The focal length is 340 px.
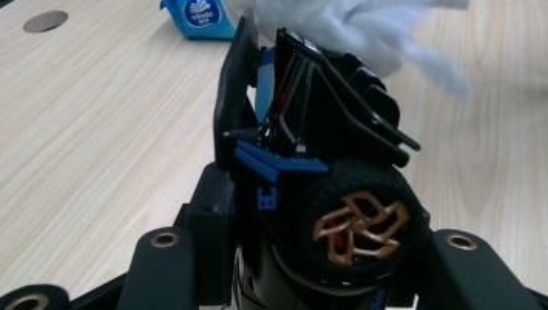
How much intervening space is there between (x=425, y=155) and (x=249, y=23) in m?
0.182

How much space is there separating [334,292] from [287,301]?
12 millimetres

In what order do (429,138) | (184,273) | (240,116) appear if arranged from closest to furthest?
(184,273) → (240,116) → (429,138)

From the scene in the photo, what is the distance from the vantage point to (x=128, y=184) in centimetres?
22.5

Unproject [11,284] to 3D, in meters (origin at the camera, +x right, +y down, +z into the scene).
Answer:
(-0.150, 0.074, 0.184)

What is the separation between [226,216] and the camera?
73 millimetres

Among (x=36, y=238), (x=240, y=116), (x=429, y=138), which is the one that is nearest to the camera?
(x=240, y=116)

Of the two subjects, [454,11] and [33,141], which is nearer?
[33,141]

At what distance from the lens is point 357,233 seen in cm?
7.1

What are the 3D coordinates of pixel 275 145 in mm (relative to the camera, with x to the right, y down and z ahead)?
(0, -2, 78)

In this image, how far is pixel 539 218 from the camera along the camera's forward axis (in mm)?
198

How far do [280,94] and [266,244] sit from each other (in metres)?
0.036

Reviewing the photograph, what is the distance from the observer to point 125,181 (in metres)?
0.227

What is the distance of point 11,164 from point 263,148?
0.253m

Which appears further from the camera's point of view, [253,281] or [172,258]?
[253,281]

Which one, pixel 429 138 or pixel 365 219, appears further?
pixel 429 138

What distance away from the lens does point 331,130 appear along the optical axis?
0.254ft

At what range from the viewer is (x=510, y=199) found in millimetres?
206

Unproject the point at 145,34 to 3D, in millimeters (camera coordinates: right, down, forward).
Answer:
(-133, -125, 344)

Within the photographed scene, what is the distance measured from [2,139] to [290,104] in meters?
0.284

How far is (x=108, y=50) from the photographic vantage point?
33.0 centimetres

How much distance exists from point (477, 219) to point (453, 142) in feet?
0.197

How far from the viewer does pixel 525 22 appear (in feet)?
1.071
